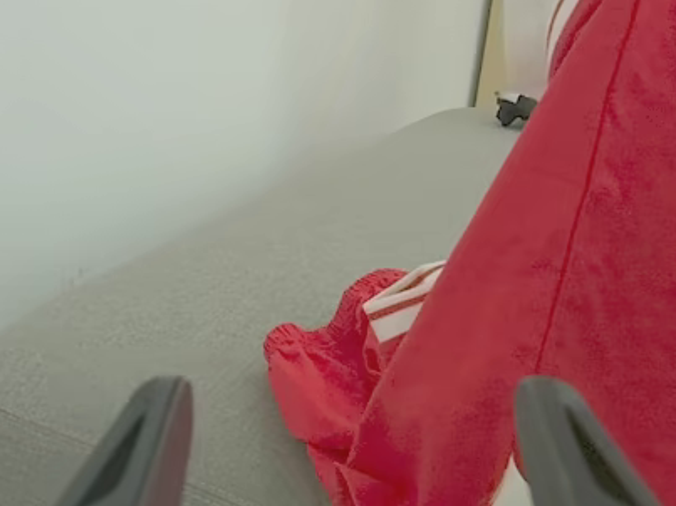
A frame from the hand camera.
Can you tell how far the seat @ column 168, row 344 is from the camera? 0.576 metres
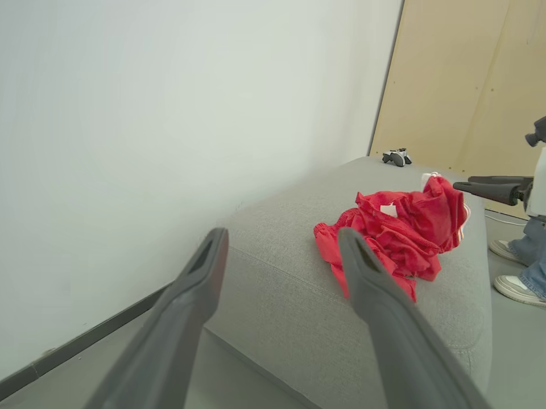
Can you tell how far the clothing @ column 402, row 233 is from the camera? 0.442 metres
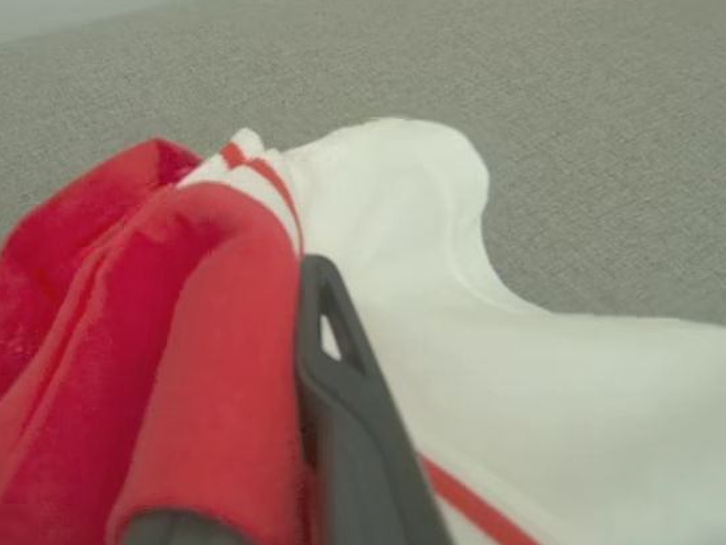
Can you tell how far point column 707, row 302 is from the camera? 0.303 metres
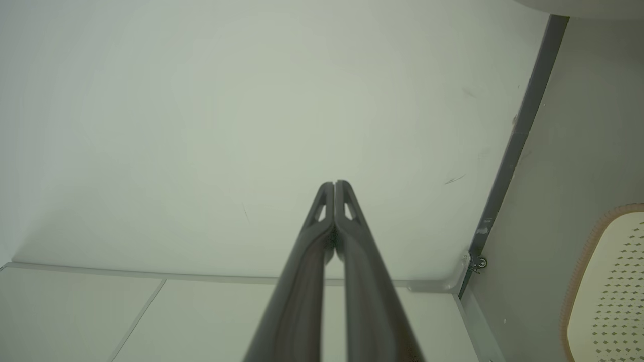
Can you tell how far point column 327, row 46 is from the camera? 0.664 metres
